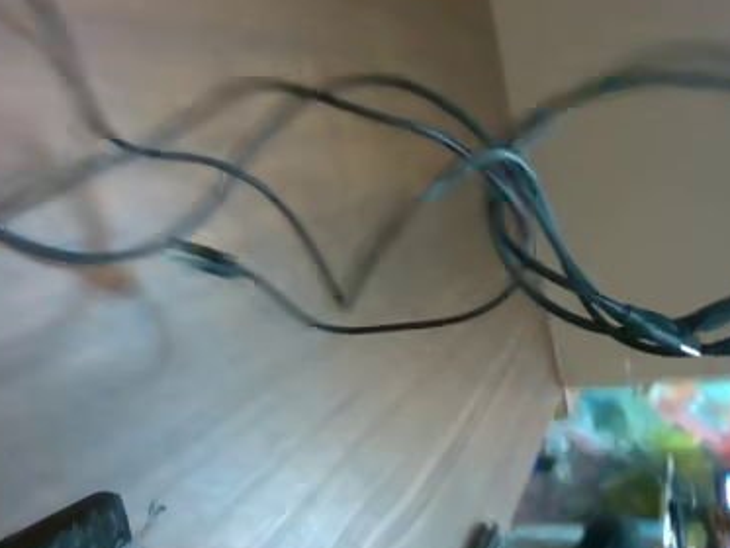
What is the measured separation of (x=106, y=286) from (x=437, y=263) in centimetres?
34.5

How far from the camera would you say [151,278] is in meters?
0.30

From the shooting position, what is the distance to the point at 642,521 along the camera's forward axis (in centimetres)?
220.7

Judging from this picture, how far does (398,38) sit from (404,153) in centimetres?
10.5

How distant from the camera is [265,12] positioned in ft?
1.31

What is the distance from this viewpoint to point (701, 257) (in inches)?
30.67

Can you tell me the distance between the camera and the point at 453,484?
556 millimetres

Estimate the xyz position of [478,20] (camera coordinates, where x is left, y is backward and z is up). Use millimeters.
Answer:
(-137, -758, 301)

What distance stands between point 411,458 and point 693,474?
2301mm

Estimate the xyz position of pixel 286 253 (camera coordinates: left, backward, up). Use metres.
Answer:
(0.045, -0.390, 0.012)

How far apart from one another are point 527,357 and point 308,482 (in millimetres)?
477

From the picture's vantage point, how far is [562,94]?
0.80 metres

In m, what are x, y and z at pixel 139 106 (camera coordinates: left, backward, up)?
(0.102, -0.311, 0.077)

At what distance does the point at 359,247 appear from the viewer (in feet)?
1.52

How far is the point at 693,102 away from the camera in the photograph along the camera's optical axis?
73.4 centimetres

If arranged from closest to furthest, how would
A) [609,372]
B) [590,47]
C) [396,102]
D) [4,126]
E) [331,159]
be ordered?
1. [4,126]
2. [331,159]
3. [396,102]
4. [590,47]
5. [609,372]

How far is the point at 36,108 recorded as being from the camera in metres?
0.27

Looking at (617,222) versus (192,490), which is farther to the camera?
(617,222)

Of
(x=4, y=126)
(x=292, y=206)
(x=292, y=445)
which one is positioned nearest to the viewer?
(x=4, y=126)

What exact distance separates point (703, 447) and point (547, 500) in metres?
0.67

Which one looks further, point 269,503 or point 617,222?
point 617,222

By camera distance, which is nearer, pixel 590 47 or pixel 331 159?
pixel 331 159

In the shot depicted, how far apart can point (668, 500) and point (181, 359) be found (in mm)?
2413
